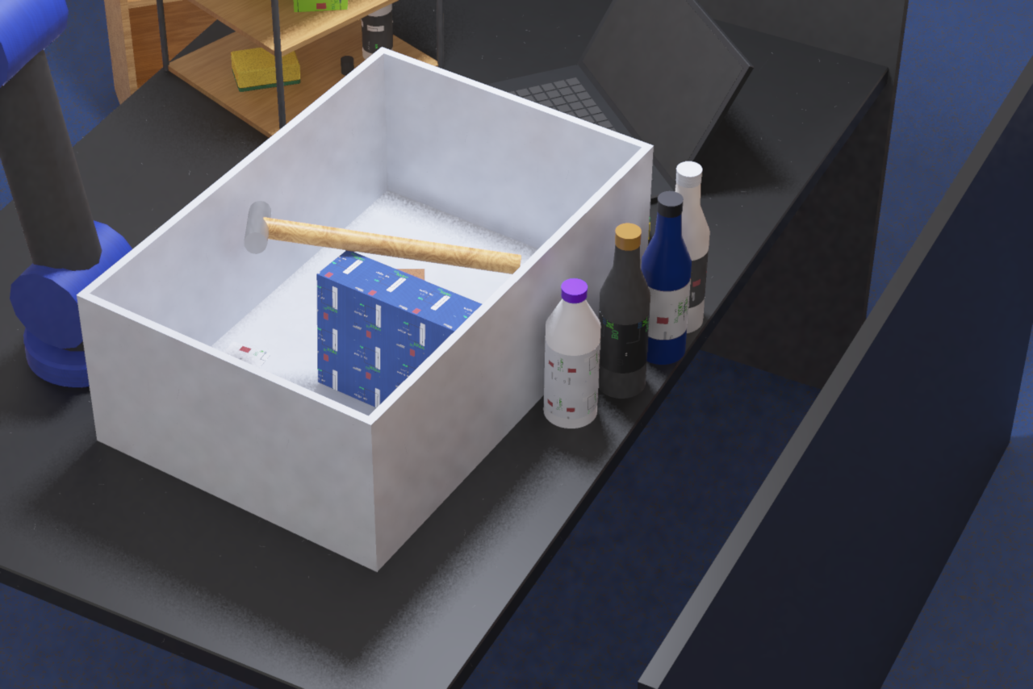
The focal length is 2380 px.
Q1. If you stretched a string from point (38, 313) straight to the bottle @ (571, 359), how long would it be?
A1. approximately 64cm

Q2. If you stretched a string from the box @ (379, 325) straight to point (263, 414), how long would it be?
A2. approximately 23cm

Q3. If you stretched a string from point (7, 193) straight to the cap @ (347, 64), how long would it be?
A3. approximately 110cm

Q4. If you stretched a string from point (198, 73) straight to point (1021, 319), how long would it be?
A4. approximately 124cm

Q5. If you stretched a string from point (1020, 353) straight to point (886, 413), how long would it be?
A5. approximately 85cm

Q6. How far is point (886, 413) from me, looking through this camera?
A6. approximately 280cm

